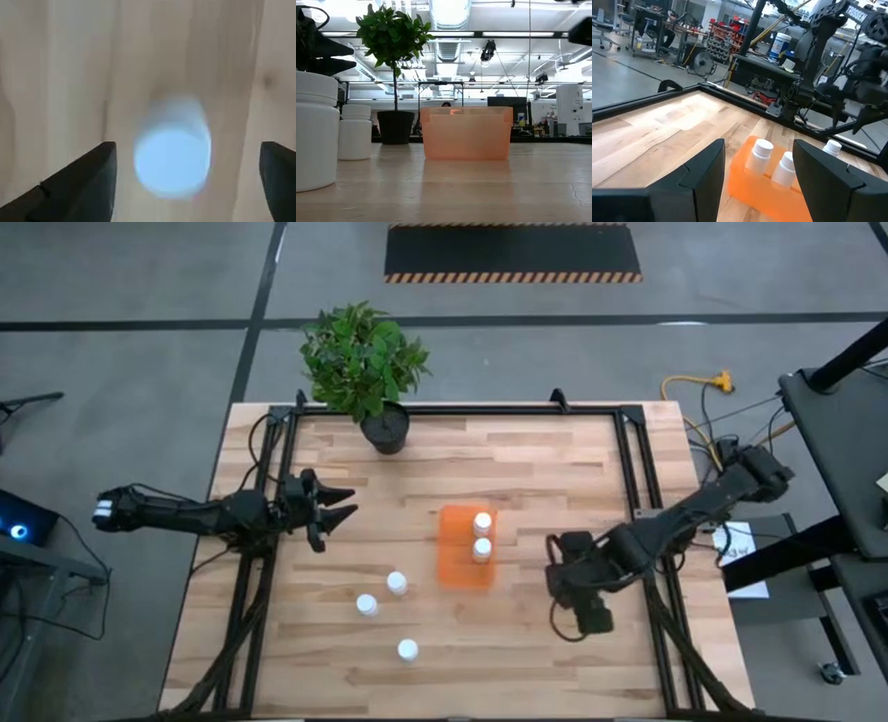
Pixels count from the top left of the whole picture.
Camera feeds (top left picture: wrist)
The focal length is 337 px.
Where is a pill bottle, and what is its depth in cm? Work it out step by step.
Position in the image: (173, 158)
Opposite edges: (134, 147), (210, 147)
Size in pixels = 210 − 134 = 76 px
Real size ≈ 4.0 cm
Distance from the camera = focal length × real size ÷ size in pixels = 337 × 4.0 ÷ 76 = 17.7 cm
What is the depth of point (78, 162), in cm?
9.1
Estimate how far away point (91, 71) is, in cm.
22.3
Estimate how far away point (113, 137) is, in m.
0.23
